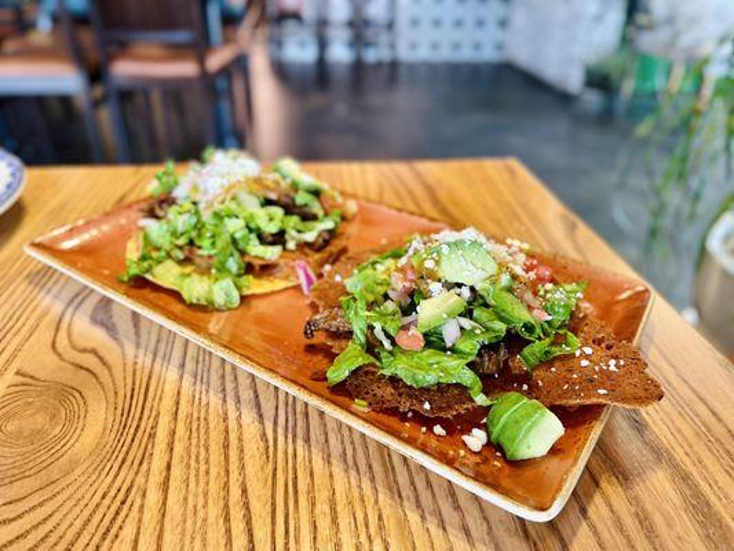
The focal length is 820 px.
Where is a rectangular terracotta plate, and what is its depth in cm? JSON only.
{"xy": [296, 361], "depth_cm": 37.1}
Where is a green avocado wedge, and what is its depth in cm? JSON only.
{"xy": [522, 427], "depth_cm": 31.7}
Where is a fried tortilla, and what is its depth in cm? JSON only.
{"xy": [495, 364], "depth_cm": 35.3}
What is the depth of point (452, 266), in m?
0.358
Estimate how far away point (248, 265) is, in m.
0.453
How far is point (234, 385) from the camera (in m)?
0.375
